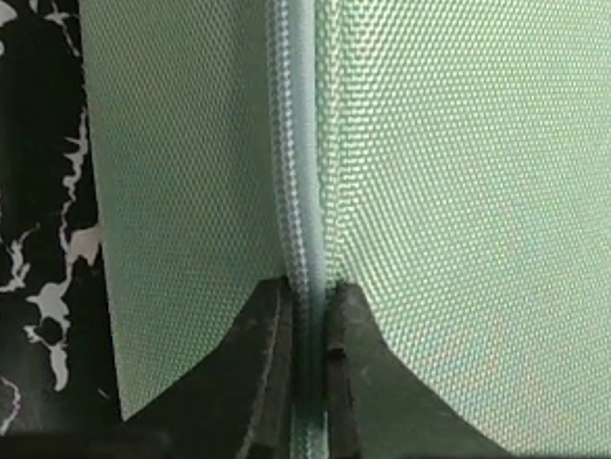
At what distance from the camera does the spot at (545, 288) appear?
16.9 cm.
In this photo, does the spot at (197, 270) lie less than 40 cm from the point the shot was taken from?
Yes.
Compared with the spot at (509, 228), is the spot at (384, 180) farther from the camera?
No.
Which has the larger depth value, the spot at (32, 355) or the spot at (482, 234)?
The spot at (32, 355).
